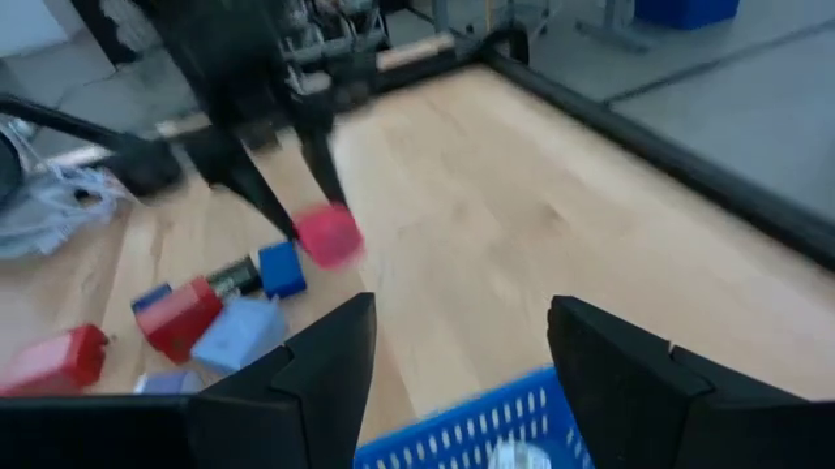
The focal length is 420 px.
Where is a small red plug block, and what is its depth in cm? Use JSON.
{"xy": [326, 226], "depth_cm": 25.5}
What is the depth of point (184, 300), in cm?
32.2
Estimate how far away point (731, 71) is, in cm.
217.0
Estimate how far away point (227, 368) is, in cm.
29.6
